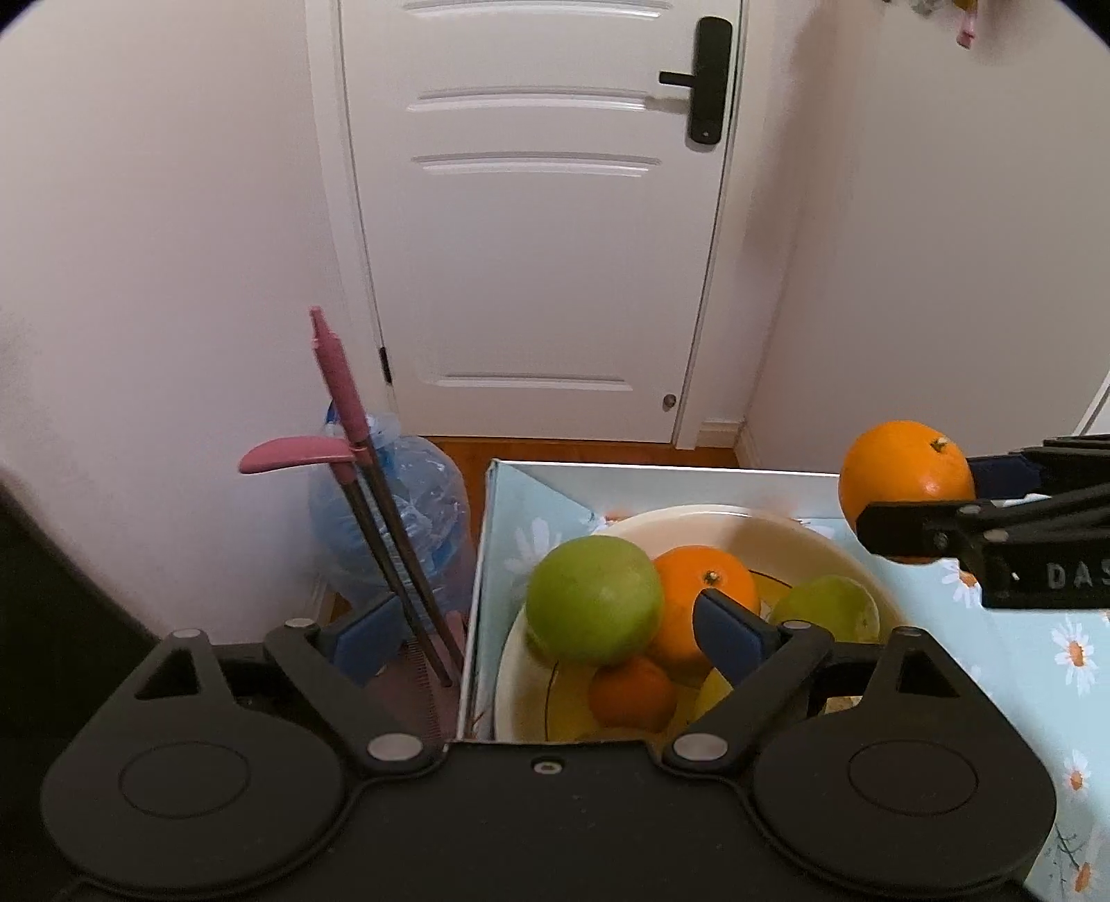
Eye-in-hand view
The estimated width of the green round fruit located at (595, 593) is 50 mm.
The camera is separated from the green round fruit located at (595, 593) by 177 mm.
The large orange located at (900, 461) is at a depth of 150 mm.
